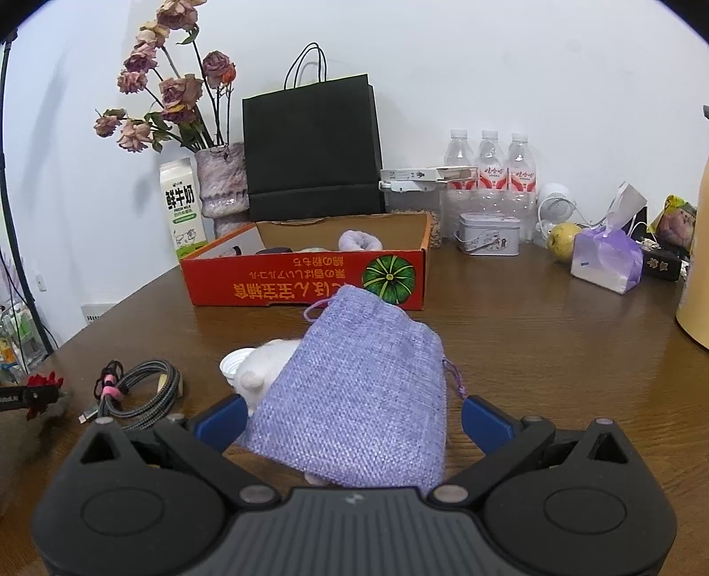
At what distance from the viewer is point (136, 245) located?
0.816 metres

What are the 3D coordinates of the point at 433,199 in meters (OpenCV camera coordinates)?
(0.134, -0.207, 0.529)

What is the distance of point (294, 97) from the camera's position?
1.580ft

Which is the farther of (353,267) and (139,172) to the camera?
(139,172)

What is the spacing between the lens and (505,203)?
551 mm

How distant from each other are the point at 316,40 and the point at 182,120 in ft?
1.056

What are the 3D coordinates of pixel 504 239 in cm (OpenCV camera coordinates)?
(25.3, -13.7, 50.8)

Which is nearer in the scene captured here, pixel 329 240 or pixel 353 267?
pixel 353 267

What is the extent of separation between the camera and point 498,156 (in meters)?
0.538

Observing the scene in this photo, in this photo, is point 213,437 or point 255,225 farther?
point 255,225

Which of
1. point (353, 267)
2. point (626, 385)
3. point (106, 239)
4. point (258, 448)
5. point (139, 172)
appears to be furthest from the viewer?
point (106, 239)

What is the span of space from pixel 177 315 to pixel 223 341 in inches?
5.23

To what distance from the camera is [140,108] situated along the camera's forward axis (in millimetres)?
611

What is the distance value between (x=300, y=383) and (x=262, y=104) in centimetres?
55.8

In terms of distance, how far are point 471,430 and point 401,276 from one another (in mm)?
242

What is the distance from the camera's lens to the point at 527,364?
10.12 inches

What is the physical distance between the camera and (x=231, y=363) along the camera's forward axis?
274mm

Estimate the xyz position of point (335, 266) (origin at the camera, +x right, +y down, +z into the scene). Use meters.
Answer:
(-0.022, -0.058, 0.354)

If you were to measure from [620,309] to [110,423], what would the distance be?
0.481m

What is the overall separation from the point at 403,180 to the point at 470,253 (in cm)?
16.9

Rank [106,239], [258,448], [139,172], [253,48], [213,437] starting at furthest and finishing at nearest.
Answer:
[106,239] → [139,172] → [253,48] → [258,448] → [213,437]

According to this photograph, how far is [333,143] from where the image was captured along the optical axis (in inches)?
19.95

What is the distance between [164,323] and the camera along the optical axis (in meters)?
0.396
